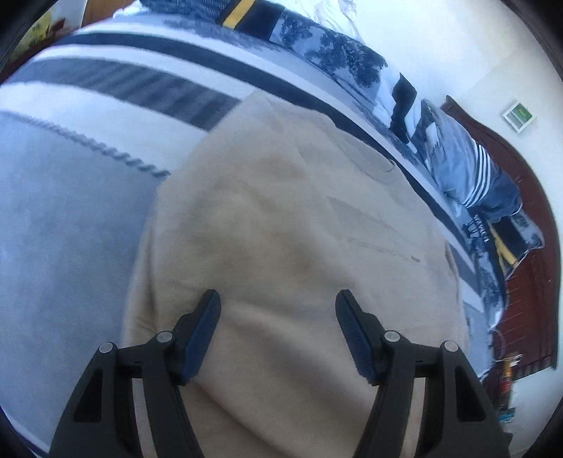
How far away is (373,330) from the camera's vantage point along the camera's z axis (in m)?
0.080

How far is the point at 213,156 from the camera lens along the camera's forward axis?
165mm

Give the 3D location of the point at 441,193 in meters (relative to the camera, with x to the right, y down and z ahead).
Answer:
(0.632, -0.167, 0.657)

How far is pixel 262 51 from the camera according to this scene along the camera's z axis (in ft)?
1.287

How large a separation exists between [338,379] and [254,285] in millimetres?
96

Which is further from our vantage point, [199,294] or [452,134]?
[452,134]

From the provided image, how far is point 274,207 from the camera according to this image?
6.81 inches

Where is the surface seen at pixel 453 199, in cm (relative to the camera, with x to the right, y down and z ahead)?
(73.8, -15.4, 68.5)

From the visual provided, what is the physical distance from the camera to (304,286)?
16.2 cm

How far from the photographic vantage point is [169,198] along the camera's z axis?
0.443ft

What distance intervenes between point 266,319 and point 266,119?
19.8cm

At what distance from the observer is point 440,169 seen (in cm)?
61.0

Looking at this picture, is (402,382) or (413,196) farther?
(413,196)

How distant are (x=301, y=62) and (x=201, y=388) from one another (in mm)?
724

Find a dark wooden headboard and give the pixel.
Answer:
(536, 288)

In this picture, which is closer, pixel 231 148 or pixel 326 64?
pixel 231 148

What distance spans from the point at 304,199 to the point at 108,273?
0.538 feet

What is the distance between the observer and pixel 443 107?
129.4 centimetres
